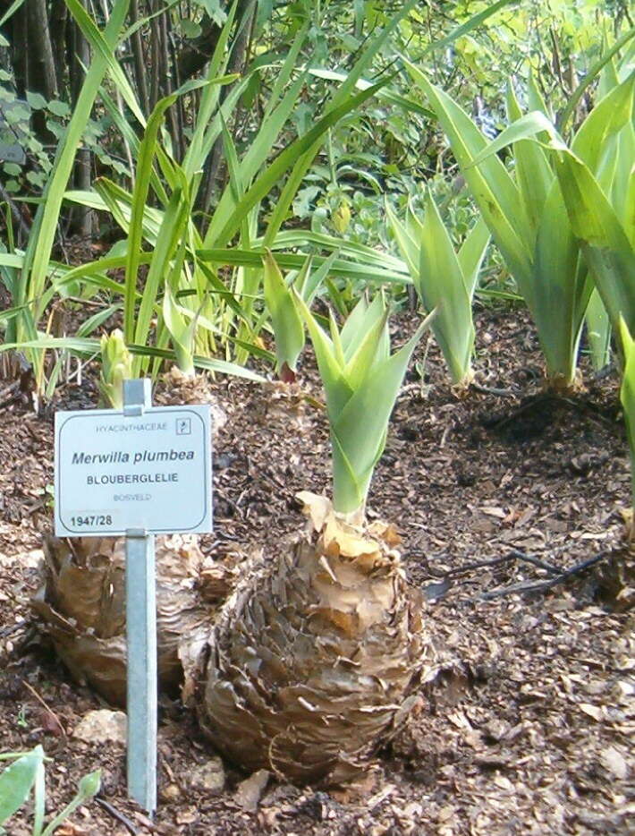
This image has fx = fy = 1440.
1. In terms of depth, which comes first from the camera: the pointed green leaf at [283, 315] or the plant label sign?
the plant label sign
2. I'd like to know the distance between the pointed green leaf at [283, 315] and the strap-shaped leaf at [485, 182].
0.237 meters
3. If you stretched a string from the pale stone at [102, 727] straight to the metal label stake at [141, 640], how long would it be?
0.097 meters
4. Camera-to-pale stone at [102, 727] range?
0.988 meters
